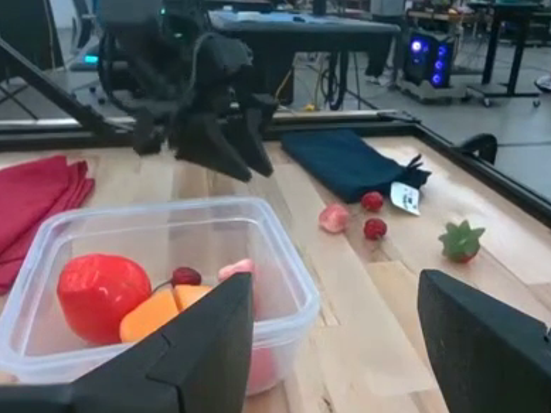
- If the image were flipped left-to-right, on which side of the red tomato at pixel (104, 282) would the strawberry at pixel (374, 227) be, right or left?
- left
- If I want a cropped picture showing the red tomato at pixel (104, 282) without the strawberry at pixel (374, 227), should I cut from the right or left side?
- right
